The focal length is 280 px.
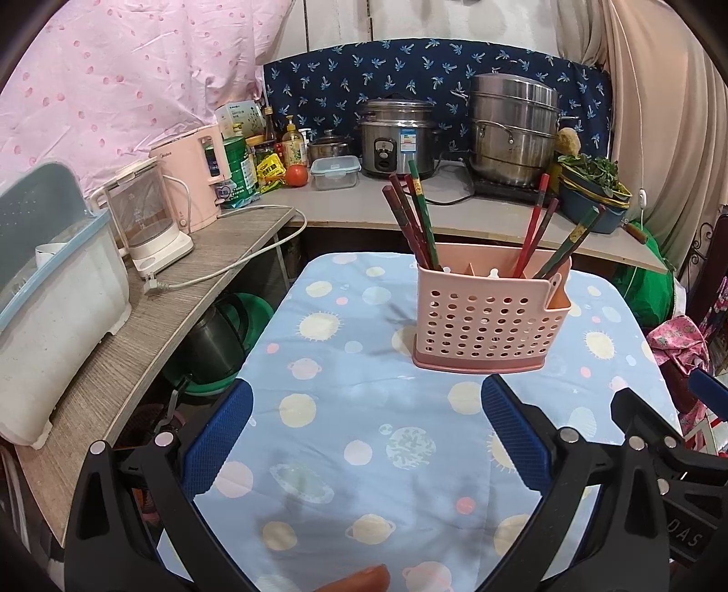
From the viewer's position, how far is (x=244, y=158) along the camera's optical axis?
2.238ft

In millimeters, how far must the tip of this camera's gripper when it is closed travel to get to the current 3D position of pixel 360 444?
190

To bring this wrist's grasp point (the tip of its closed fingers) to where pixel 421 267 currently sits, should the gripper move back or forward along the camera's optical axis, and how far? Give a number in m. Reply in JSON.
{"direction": "forward", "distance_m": 0.139}

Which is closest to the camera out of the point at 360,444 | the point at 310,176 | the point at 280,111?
the point at 360,444

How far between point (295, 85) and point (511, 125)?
0.876m

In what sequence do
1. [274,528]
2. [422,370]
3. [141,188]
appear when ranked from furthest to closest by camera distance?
[141,188] → [422,370] → [274,528]

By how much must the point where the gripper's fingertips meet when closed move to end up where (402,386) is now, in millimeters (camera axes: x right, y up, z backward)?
(47, -76, -197)

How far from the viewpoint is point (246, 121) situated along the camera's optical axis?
0.899 metres

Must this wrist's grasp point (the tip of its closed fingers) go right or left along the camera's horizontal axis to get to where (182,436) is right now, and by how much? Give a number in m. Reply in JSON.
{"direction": "left", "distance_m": 0.056}

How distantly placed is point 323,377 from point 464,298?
199 mm

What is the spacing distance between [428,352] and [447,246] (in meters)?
0.130

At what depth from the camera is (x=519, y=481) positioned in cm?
21.1

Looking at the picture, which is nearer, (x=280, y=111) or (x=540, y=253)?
(x=540, y=253)

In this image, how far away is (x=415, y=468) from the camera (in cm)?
24.5

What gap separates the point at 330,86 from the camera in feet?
2.948

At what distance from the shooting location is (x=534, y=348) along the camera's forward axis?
299mm

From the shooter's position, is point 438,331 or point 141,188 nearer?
point 438,331

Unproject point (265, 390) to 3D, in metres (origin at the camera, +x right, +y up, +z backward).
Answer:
(-0.128, -0.123, -0.332)

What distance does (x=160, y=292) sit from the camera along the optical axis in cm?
40.0

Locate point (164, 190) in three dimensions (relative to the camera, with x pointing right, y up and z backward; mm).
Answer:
(-448, 235, -477)

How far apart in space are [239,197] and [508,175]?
771 mm

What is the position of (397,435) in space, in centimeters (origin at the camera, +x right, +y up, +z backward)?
(3.5, -15.3, -27.7)

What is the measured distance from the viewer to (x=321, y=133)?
107.3 centimetres

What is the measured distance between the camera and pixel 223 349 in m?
0.591

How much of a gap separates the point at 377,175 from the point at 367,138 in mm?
126

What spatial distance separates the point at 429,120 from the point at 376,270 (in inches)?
22.64
